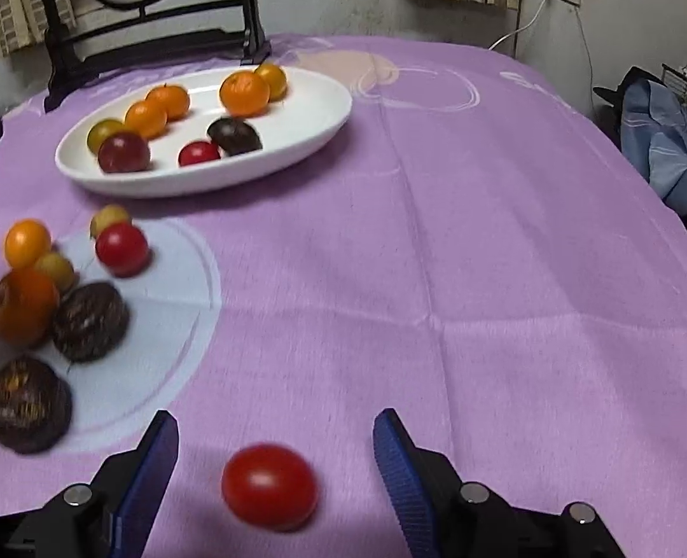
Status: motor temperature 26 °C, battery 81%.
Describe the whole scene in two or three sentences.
A table covered with a purple cloth holds a white oval plate of small orange, red, green and dark round items that look like fruit and vegetables. More of these items sit to the left on a pale circular patch, including two dark, wrinkled ones. Two black gripper fingers reach in from the bottom, with a shiny red tomato-like item between them.

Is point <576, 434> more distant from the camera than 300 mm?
No

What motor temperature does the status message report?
The motor temperature is 26 °C.

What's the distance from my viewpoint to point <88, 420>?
134 mm

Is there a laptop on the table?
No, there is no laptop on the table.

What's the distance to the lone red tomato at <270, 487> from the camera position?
102 mm

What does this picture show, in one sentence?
It shows a gripper over a cloth-covered table scattered with small, colorful produce, some of it on a white plate.

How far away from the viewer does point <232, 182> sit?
234 mm

